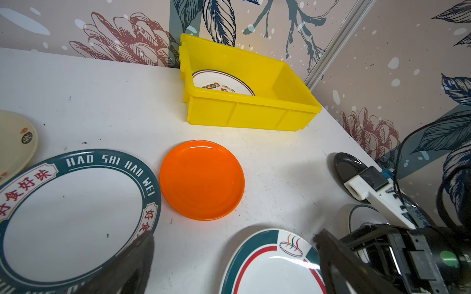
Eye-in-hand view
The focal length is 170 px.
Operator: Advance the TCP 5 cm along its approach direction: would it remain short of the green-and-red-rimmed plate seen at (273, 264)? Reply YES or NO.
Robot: YES
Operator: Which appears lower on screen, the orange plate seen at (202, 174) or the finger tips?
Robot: In the image, the finger tips appear lower than the orange plate seen at (202, 174).
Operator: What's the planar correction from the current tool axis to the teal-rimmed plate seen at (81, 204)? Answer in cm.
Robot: The in-plane displacement from the gripper axis to the teal-rimmed plate seen at (81, 204) amounts to 20.5 cm to the left and 8.0 cm down.
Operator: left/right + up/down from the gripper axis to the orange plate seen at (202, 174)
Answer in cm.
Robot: In the gripper's own frame, pointing the fingers straight at the orange plate seen at (202, 174) calls for a shift of 6.1 cm to the left and 10.0 cm down.
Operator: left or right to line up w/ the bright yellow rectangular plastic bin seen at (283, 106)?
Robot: Right, that's it.
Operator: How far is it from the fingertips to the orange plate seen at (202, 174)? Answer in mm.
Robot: Around 224 mm to the orange plate seen at (202, 174).
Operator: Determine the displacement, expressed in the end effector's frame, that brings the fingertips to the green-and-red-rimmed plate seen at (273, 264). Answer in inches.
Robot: Measured from the fingertips in the tool frame, the green-and-red-rimmed plate seen at (273, 264) lies 2.5 in to the right, 7.5 in down and 3.5 in forward.
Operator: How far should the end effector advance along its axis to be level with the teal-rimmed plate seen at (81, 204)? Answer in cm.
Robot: Looks like 10.0 cm.
